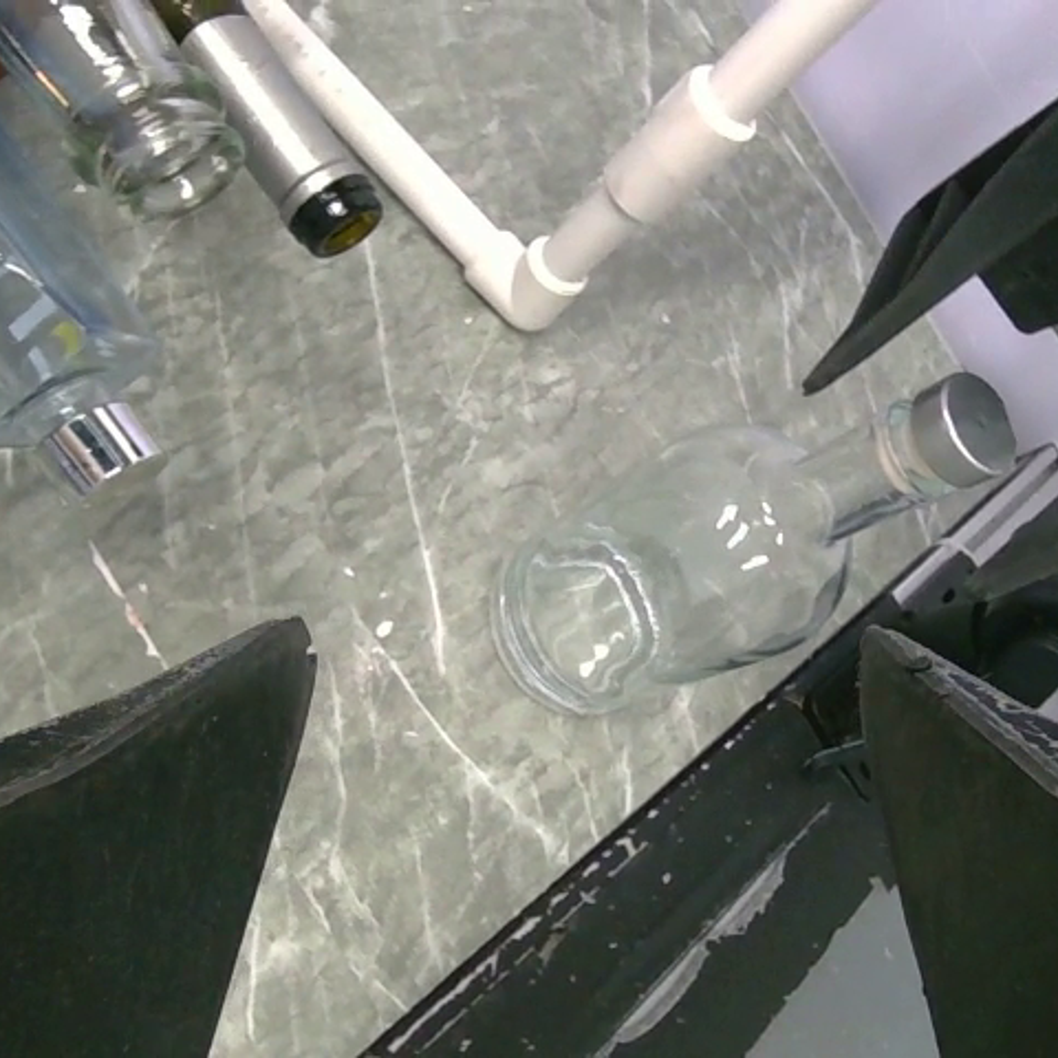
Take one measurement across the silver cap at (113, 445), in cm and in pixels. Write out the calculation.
Actual size: about 2.7 cm
Edges: (65, 480), (140, 426)
Size in pixels = sqrt((140 - 65)^2 + (480 - 426)^2) = 92 px
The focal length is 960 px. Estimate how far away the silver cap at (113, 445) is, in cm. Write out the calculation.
Depth = focal length * actual size / size in pixels = 960 * 2.7 / 92 = 28.2 cm
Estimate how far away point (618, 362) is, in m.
0.539
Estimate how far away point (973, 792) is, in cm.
10.2
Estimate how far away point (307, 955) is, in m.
0.354
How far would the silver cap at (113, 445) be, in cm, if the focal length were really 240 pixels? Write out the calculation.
Depth = focal length * actual size / size in pixels = 240 * 2.7 / 92 = 7.0 cm
